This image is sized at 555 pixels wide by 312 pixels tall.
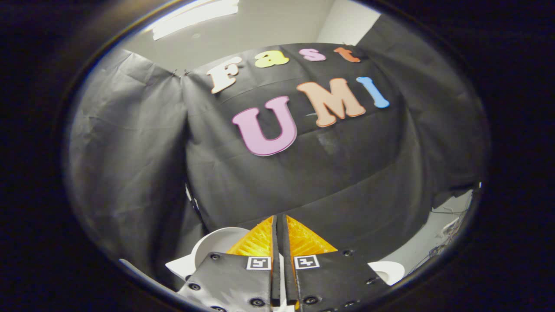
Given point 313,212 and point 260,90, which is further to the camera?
point 260,90

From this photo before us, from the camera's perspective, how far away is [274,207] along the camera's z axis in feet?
1.95

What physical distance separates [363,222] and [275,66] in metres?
1.13

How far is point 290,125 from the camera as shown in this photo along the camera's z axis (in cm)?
65.0

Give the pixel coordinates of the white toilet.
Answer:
[217,242]

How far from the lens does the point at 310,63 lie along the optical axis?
69.6 cm

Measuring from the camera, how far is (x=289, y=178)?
617 mm

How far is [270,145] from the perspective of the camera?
646mm

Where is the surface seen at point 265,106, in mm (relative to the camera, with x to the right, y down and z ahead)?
(-82, -324, 671)

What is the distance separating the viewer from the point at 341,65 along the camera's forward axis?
687 millimetres

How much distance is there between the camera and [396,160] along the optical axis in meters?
0.60

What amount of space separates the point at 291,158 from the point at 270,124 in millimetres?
216

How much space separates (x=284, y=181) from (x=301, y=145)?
0.653 ft

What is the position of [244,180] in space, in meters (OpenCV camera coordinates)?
(-0.167, 0.097, 0.623)

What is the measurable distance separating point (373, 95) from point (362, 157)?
0.48m

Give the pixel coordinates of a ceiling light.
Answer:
[195,15]

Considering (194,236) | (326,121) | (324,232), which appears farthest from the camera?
(326,121)

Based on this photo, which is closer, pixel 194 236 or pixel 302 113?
pixel 194 236

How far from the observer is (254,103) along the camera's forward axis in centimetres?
67.7
